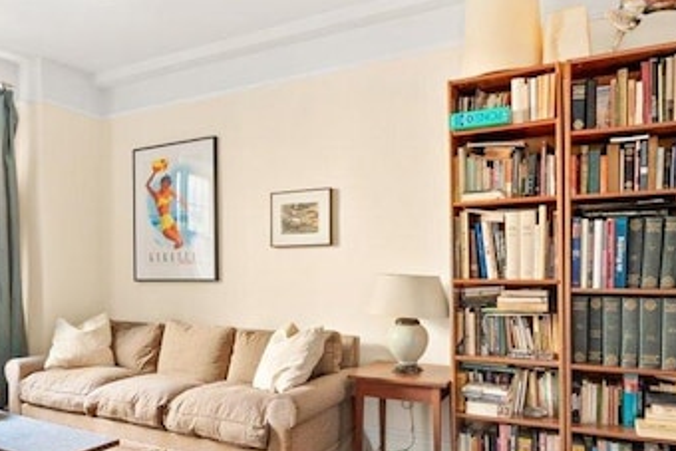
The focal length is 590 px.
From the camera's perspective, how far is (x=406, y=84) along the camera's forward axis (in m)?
3.69

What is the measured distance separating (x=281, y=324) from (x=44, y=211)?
1961mm

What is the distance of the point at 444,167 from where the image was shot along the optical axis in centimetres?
358

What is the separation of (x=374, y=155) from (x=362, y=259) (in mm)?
641

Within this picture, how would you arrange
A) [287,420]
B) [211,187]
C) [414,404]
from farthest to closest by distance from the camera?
[211,187]
[414,404]
[287,420]

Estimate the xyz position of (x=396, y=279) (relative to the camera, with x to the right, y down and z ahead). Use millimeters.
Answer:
(298, 298, 3304)

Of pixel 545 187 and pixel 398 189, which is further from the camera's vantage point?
pixel 398 189

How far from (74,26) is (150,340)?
2137 mm

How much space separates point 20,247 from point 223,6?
2265 millimetres

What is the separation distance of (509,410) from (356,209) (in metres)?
1.47

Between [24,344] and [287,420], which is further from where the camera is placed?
[24,344]

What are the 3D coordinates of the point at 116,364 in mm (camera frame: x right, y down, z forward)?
(-1558, 976, 3917)

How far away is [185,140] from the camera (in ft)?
14.3

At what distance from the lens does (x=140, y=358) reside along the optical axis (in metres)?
3.87

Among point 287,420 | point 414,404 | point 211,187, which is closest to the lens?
point 287,420

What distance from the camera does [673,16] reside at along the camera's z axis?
3.21m

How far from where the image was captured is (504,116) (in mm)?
3036

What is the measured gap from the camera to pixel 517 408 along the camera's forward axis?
301 cm

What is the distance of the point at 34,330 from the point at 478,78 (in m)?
3.42

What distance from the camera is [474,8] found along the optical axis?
3.12 meters

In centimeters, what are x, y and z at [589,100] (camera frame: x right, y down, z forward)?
(111, -56, 296)

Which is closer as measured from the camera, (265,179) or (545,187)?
(545,187)

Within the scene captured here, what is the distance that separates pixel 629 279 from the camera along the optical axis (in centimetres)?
286
